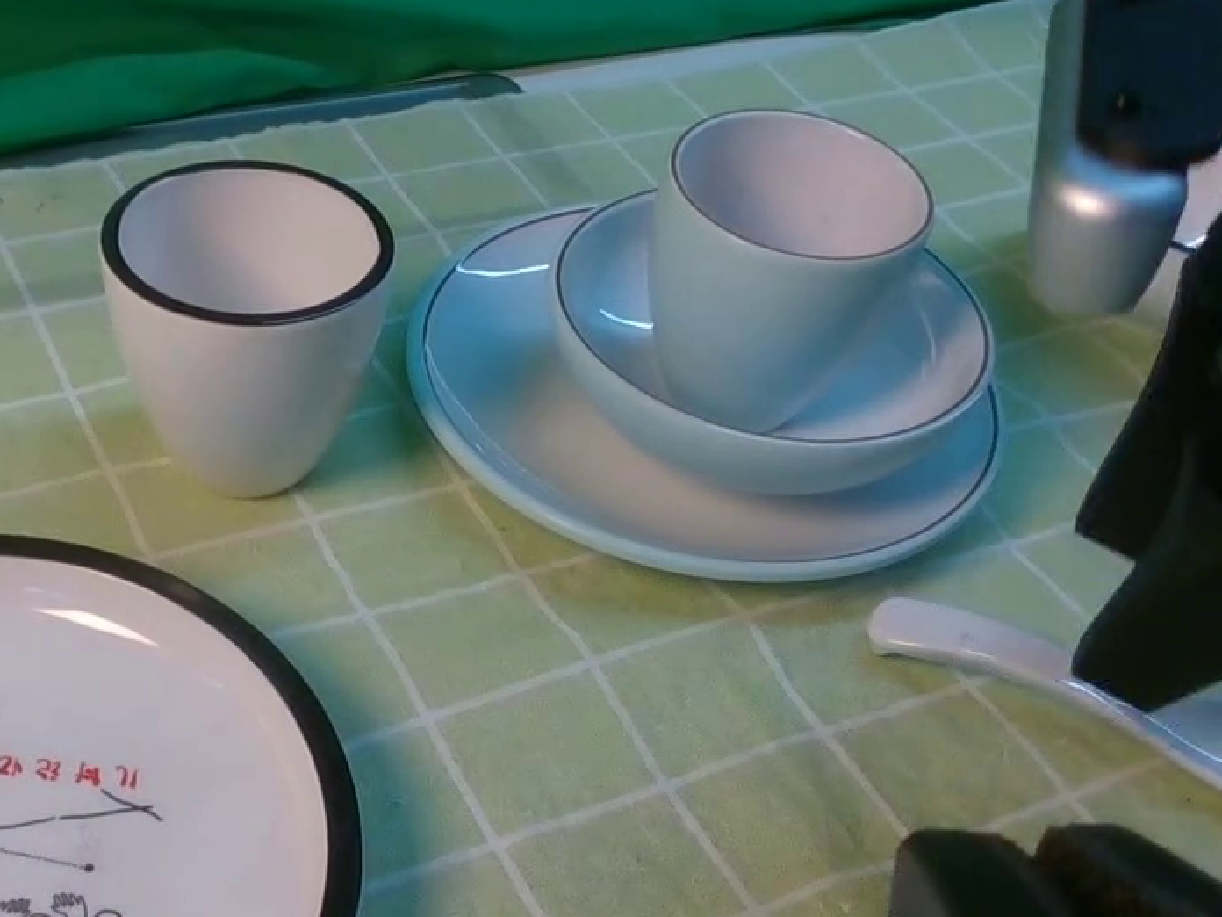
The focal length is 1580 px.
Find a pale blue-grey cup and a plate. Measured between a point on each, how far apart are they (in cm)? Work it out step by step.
Pale blue-grey cup: at (776, 264), depth ≈ 40.7 cm
Plate: at (517, 420), depth ≈ 47.4 cm
Difference in the image plane ≈ 7.1 cm
Depth difference = 47.4 - 40.7 = 6.7 cm
Distance = √(difference in the image plane² + depth difference²) = √(7.1² + 6.7²) = 9.8 cm
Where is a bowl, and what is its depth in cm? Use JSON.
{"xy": [864, 420], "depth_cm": 45.9}
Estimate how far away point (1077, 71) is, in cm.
28.7
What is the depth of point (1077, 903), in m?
0.103
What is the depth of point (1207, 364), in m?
0.320
